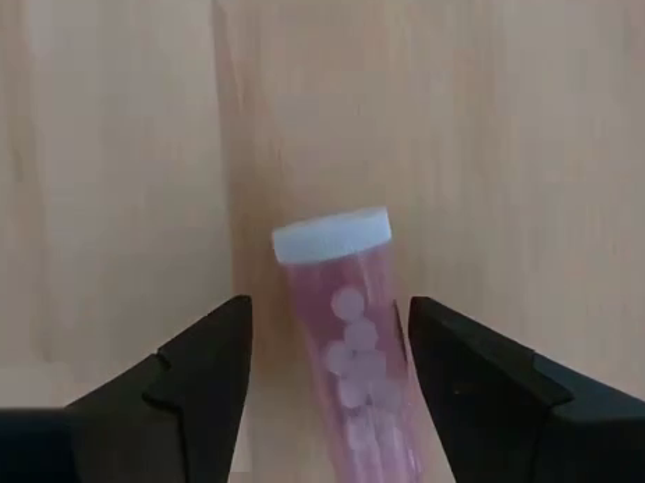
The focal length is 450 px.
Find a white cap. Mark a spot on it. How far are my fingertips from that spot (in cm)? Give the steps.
Where the fingertips would meet: at (340, 312), depth ~ 10.9 cm
White cap: at (330, 235), depth ~ 10.6 cm
Forward = object depth - fingertip depth = 10.6 - 10.9 = -0.3 cm
Right of the fingertips ~ -0.3 cm
Down from the fingertips ~ -1.8 cm
Distance = sqrt(forward**2 + right**2 + down**2) = sqrt((-0.3)**2 + (-0.3)**2 + (-1.8)**2) = 1.8 cm
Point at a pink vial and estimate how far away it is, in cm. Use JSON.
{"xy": [347, 365], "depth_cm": 11.1}
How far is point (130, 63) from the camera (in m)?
0.113
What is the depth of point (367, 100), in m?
0.116
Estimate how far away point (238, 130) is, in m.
0.115
